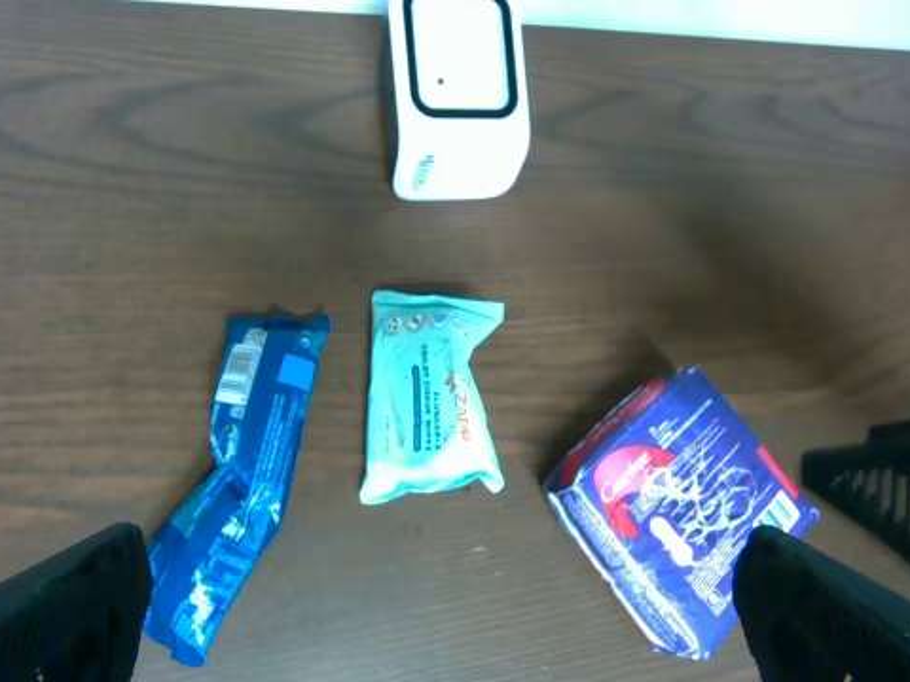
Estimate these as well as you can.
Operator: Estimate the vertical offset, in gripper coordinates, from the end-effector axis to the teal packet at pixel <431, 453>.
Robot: Down 13.4 cm.
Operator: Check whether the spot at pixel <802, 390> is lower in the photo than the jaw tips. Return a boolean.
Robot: False.
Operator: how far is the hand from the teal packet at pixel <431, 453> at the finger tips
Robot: 24.9 cm.
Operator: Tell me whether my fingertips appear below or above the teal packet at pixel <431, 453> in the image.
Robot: Below.
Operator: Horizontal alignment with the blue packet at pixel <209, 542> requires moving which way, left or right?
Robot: Left.
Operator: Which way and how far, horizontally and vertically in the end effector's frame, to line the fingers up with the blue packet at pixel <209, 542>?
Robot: Left 11.4 cm; down 15.2 cm.
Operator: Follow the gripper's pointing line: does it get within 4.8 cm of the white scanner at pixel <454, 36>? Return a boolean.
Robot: False
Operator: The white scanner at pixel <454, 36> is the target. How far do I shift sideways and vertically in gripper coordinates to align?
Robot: Right 0.9 cm; up 7.5 cm.
